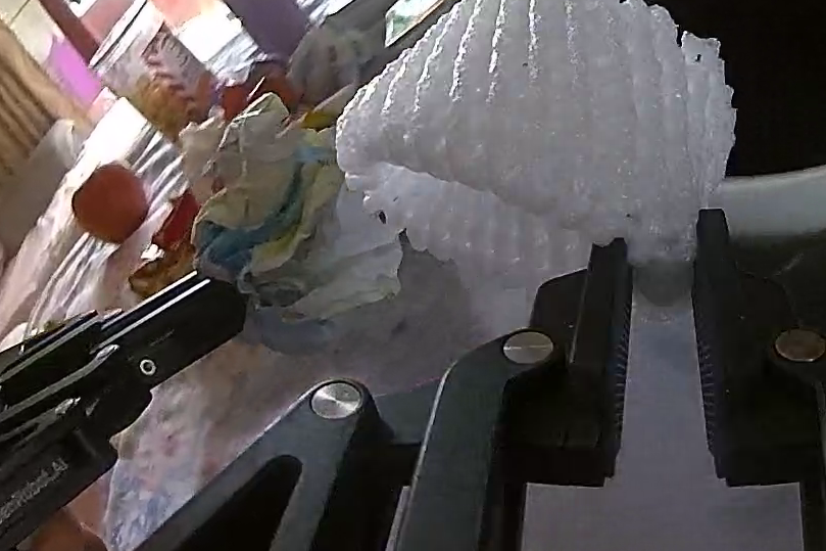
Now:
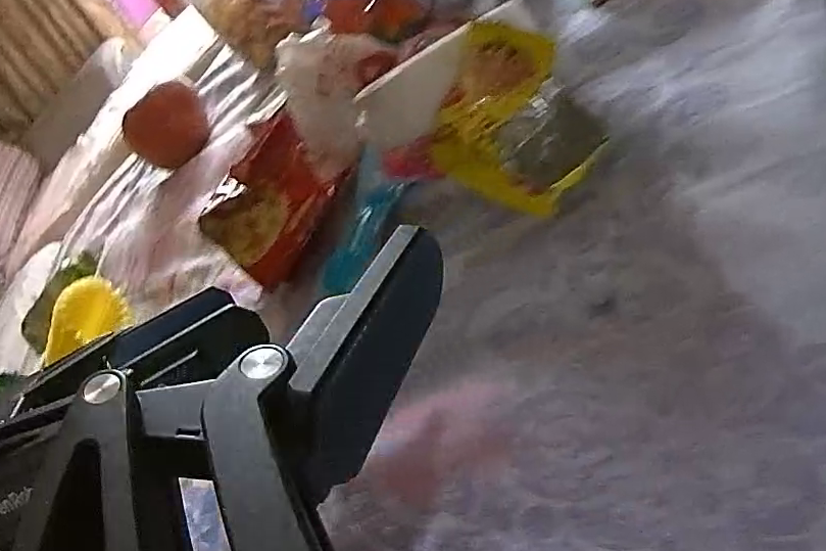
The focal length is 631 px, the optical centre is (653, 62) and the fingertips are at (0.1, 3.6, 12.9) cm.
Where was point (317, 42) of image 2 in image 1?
[211, 128]
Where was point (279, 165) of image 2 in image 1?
[187, 232]
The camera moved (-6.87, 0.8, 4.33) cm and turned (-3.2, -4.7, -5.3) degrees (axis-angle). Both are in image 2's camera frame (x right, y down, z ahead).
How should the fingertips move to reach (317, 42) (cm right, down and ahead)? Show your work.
In image 1: (211, 128)
Lens distortion: too large to triangulate
Depth ≈ 27.6 cm
Right of the camera ≈ -16.4 cm
Down from the camera ≈ -1.0 cm
From the fingertips = (right, down, depth) - fingertips = (-16.4, -1.0, 27.6) - (0.1, 3.6, 12.9) = (-16.5, -4.6, 14.7) cm
Between the fingers? no
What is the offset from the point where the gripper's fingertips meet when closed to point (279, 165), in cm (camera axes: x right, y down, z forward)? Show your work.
In image 1: (187, 232)
Lens distortion: too large to triangulate
Depth ≈ 24.9 cm
Right of the camera ≈ -17.1 cm
Down from the camera ≈ 4.7 cm
From the fingertips = (right, down, depth) - fingertips = (-17.1, 4.7, 24.9) - (0.1, 3.6, 12.9) = (-17.2, 1.1, 12.0) cm
Between the fingers? no
